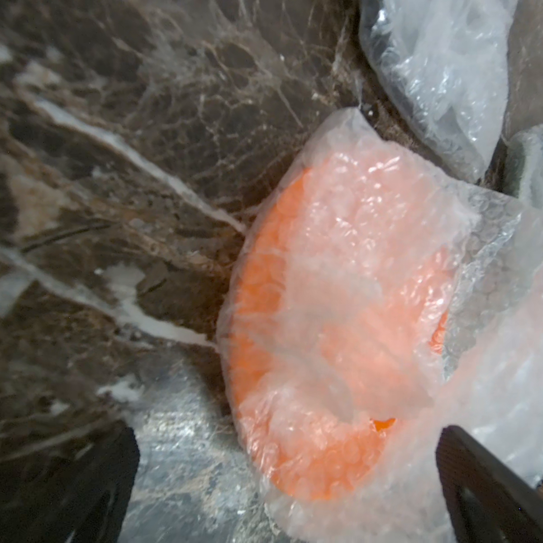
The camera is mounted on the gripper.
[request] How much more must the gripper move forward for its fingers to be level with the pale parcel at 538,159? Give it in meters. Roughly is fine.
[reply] approximately 0.21 meters
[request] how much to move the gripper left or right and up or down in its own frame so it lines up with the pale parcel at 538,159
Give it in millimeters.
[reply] right 220 millimeters, up 50 millimeters
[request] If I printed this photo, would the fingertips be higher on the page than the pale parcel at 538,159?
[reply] no
